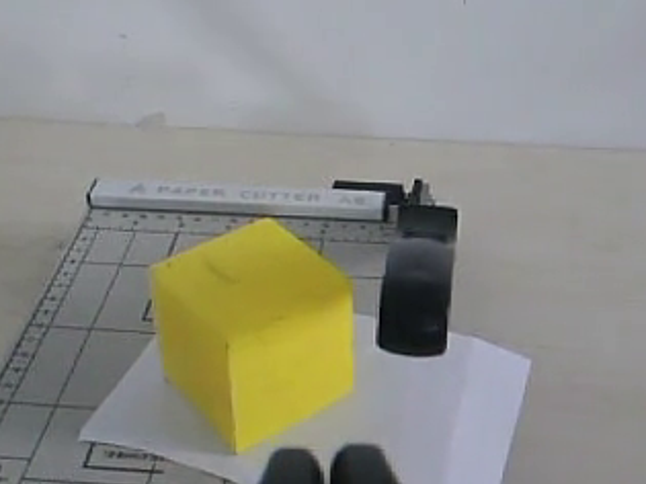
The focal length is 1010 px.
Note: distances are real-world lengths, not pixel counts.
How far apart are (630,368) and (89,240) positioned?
0.946ft

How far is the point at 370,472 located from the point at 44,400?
0.362 m

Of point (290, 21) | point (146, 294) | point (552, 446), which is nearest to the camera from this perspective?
point (552, 446)

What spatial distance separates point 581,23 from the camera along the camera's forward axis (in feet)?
2.075

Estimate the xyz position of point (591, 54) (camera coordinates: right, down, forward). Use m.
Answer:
(0.171, -0.119, 0.644)

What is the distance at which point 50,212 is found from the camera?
63.1 cm

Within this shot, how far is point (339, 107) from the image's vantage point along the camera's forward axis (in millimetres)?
694

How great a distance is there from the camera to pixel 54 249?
0.599m

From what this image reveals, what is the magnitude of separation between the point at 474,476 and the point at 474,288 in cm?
16.8

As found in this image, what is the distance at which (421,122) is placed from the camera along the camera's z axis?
27.25 inches

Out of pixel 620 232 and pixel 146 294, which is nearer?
pixel 146 294

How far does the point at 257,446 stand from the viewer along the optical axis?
0.420 metres

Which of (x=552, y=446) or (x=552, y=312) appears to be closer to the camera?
(x=552, y=446)

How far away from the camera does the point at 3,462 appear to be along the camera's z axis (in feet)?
1.367

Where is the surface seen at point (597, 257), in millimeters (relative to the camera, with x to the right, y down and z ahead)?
(158, 9, 583)

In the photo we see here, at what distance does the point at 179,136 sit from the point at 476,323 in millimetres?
274

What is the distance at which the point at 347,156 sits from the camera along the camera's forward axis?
68.3cm

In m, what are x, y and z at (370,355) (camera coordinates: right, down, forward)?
(0.022, 0.052, 0.462)

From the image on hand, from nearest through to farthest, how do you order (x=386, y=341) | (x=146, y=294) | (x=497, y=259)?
(x=386, y=341)
(x=146, y=294)
(x=497, y=259)

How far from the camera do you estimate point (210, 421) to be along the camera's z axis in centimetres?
43.0

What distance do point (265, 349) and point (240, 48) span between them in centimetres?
33.0

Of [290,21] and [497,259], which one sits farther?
[290,21]

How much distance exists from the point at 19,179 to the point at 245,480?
0.337m
